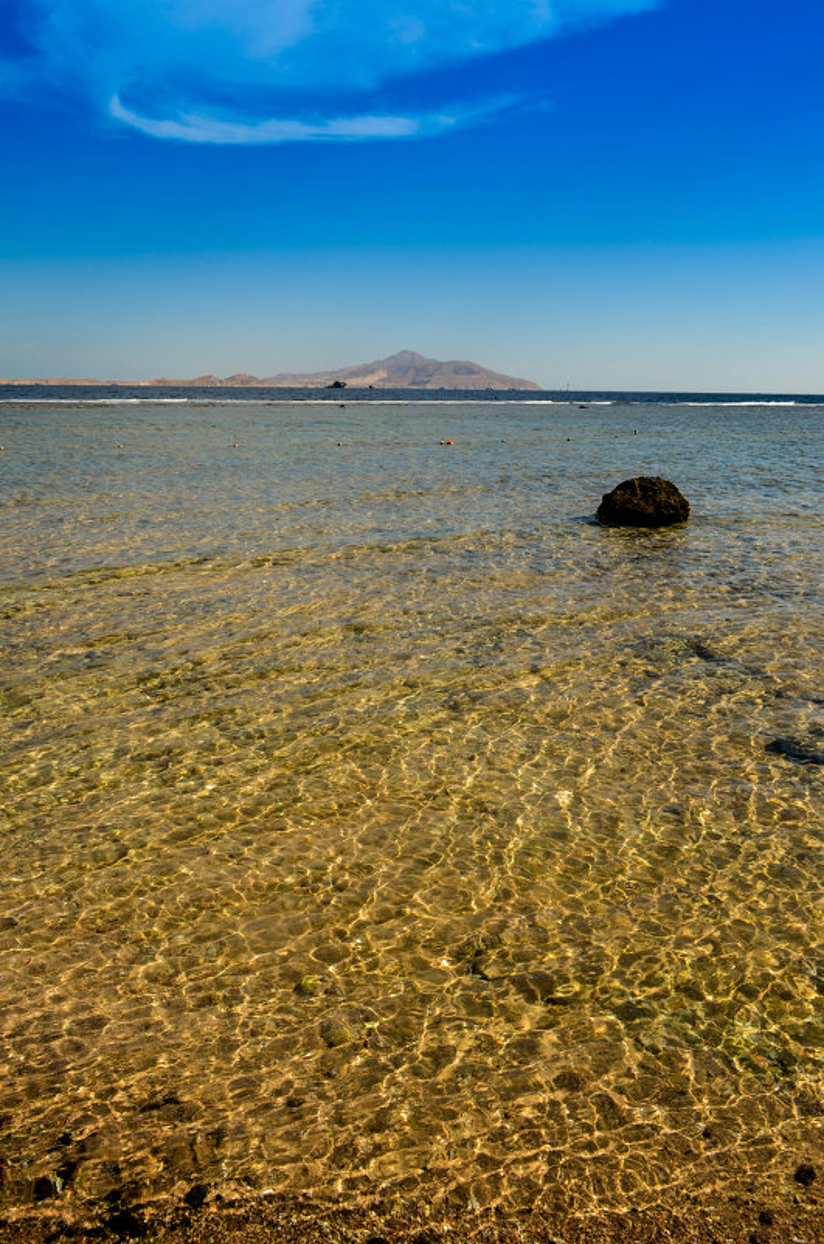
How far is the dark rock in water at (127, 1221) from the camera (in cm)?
327.3
